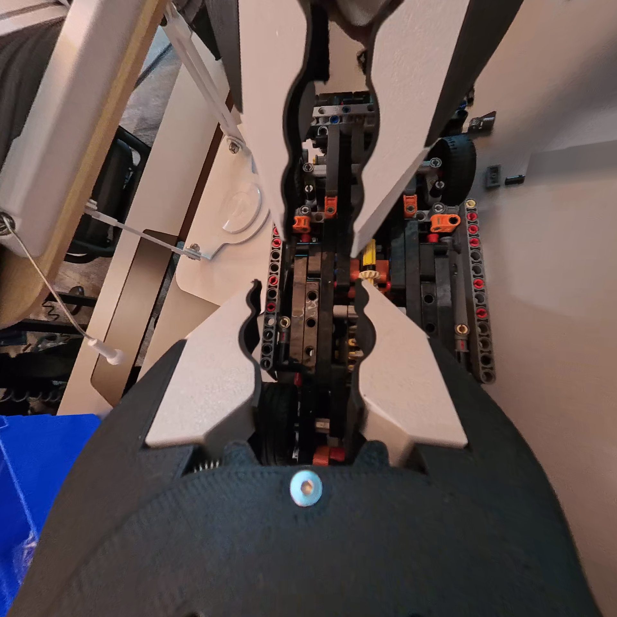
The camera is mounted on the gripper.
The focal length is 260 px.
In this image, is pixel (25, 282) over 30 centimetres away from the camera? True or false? false
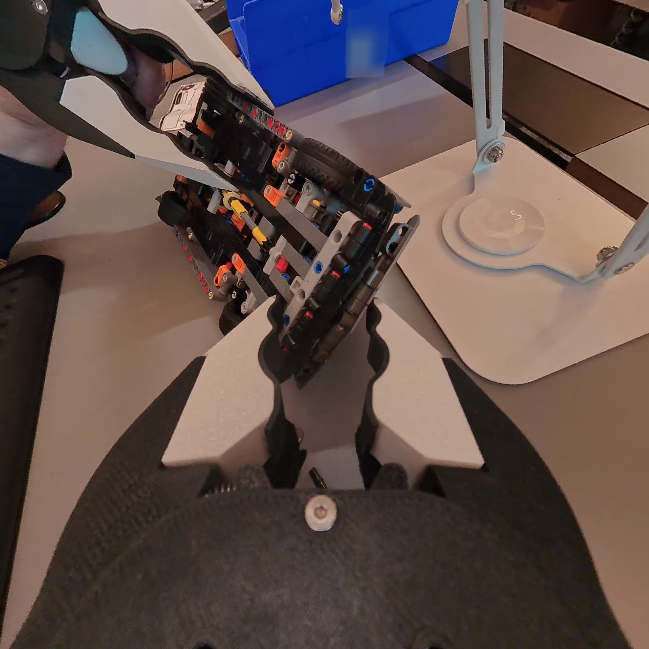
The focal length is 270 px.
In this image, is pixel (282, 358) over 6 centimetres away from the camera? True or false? true
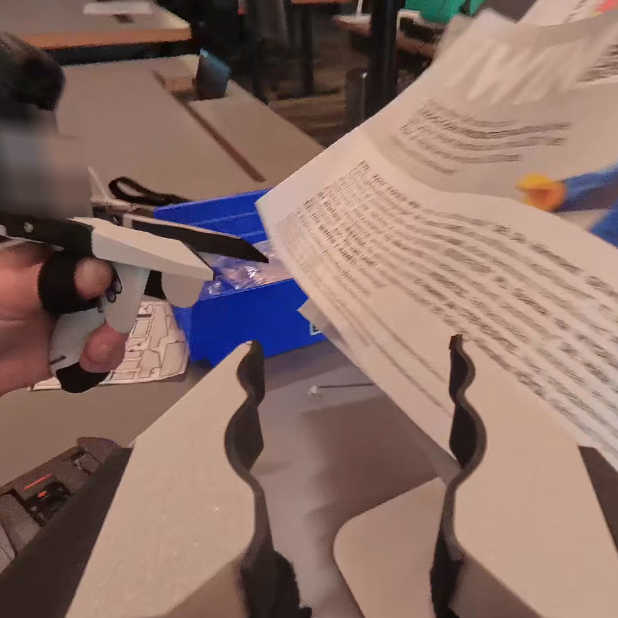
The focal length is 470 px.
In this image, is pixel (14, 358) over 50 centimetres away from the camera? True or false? false
